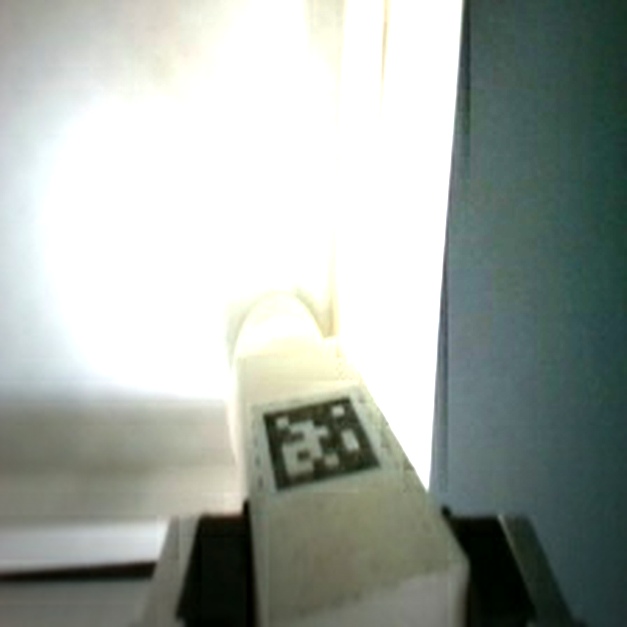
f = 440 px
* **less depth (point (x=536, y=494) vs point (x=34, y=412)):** point (x=34, y=412)
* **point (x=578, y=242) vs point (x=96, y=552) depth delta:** 29 millimetres
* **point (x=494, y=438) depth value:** 172 millimetres
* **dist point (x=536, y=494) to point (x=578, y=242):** 58 millimetres
